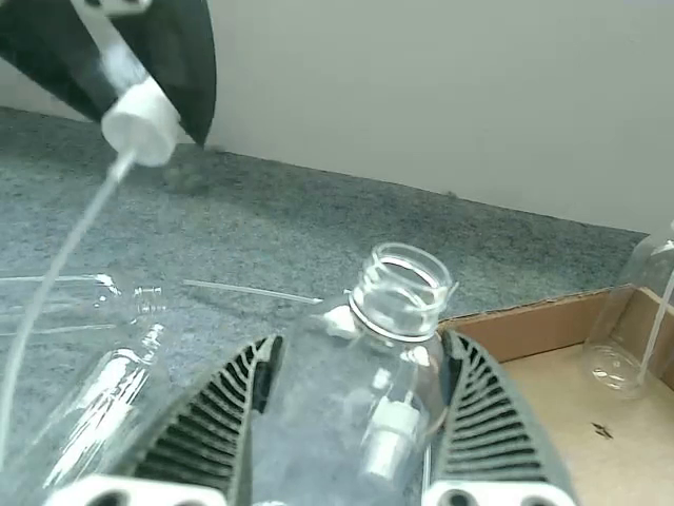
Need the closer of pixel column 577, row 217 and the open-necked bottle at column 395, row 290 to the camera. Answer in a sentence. The closer one is the open-necked bottle at column 395, row 290.
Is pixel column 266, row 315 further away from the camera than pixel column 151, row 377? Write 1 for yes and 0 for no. 1
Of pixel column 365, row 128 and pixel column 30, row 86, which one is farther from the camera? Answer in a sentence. Pixel column 30, row 86 lies farther out.
